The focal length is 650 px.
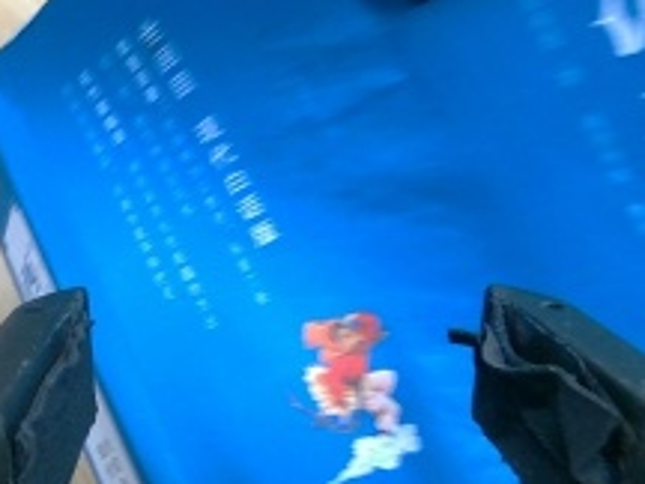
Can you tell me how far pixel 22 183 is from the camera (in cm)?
17.3

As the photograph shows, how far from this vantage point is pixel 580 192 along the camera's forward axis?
13.7cm

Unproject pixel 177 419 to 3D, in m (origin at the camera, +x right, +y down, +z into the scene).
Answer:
(-0.036, 0.044, 0.154)

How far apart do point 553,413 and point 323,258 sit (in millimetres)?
79

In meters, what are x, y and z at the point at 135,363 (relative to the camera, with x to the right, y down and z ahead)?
(-0.047, 0.031, 0.159)

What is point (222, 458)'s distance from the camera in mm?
152

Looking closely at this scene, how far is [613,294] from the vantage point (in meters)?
0.138

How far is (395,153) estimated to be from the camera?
0.478ft

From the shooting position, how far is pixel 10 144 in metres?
0.175

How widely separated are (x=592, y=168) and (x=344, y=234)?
0.051 metres

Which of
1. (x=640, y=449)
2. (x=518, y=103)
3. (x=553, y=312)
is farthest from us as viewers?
(x=518, y=103)

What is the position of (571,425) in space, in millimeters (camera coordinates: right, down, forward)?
(28, 21, 78)

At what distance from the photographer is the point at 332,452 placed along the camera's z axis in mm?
150

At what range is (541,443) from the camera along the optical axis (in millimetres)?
83

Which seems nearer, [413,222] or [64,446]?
[64,446]

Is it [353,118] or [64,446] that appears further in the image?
[353,118]

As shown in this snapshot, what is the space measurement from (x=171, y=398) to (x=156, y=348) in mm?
14

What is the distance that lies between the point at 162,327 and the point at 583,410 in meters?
0.110

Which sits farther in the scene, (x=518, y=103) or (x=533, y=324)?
(x=518, y=103)

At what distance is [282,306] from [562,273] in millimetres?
61

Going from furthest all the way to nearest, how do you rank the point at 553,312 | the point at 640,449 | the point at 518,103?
the point at 518,103
the point at 553,312
the point at 640,449

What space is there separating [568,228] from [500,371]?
59 millimetres

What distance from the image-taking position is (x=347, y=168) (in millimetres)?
149
